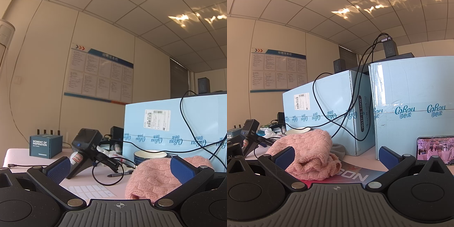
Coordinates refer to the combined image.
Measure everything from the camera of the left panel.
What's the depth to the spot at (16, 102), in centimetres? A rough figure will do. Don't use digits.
One hundred sixty centimetres

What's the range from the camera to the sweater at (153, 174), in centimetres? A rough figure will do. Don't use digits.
Thirty centimetres

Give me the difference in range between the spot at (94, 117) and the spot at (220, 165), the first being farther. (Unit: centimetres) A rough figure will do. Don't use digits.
One hundred ninety-two centimetres

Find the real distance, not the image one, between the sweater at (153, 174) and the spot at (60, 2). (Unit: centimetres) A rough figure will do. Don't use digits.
Two hundred fifty-eight centimetres

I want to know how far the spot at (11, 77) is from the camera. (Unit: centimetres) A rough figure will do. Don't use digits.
One hundred fifty-five centimetres

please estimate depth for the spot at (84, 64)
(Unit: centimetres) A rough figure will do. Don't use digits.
Two hundred seventeen centimetres

